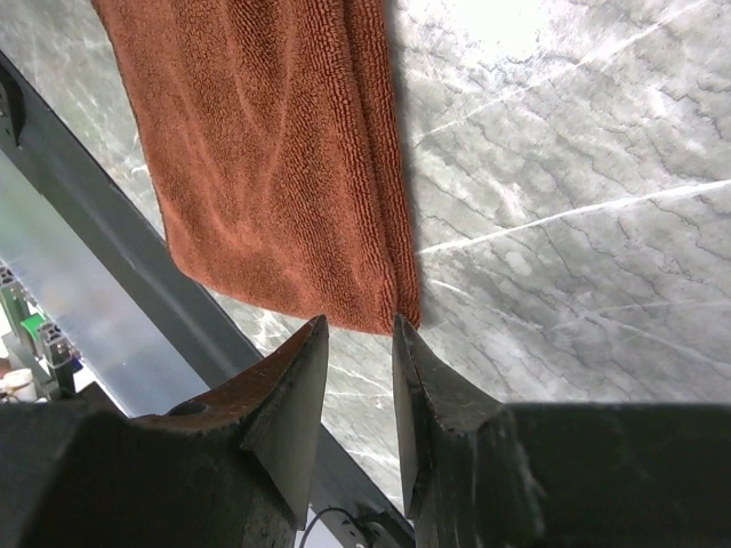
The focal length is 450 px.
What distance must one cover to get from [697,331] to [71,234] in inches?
18.93

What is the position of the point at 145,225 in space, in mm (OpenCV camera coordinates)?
(-164, -33, 319)

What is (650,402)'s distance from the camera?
0.488 feet

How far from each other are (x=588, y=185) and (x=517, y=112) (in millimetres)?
29

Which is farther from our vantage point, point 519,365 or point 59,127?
point 59,127

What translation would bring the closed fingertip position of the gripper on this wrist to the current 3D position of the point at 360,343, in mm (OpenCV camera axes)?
(-2, 18, 83)

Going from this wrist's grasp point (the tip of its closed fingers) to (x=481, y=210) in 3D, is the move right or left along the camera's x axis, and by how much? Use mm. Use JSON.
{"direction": "right", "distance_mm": 41}

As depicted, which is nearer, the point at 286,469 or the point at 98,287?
the point at 286,469

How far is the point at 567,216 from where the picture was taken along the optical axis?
0.444ft

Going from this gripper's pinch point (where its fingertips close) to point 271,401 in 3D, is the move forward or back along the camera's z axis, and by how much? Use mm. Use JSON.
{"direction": "back", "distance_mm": 69}

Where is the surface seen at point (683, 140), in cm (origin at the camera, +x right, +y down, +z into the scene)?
(7.6, -3.2, 10.9)

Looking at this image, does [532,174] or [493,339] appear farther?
[493,339]

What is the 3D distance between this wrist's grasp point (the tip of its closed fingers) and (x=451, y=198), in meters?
0.055

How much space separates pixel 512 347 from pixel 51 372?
3.104 ft

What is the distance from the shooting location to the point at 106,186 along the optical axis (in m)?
0.325

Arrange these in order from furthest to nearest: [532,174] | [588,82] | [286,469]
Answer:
1. [532,174]
2. [588,82]
3. [286,469]

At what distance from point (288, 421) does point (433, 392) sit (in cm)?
2.8

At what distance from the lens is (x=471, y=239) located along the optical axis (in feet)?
0.524

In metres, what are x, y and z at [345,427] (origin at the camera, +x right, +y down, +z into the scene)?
(-0.019, 0.101, 0.289)

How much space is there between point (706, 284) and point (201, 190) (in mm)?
216

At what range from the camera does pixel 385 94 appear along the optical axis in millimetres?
145

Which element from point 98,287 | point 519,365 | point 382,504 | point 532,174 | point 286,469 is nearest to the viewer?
point 286,469

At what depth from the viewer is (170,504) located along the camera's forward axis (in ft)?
0.149

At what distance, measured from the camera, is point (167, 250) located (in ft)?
1.043

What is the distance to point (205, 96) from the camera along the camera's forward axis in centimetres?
19.4

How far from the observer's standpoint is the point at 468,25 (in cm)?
12.5

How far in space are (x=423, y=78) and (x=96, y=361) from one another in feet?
2.231
